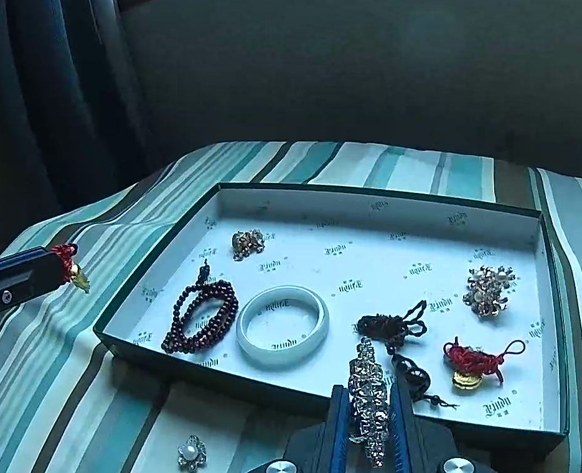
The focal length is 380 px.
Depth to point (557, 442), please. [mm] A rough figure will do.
141 millimeters

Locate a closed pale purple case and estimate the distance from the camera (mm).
No closed pale purple case in view, so I can't say.

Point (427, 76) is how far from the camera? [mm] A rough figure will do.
654 millimeters

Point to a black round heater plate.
I can't find the black round heater plate in this picture.

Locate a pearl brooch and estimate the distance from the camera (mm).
(193, 452), 204 millimeters

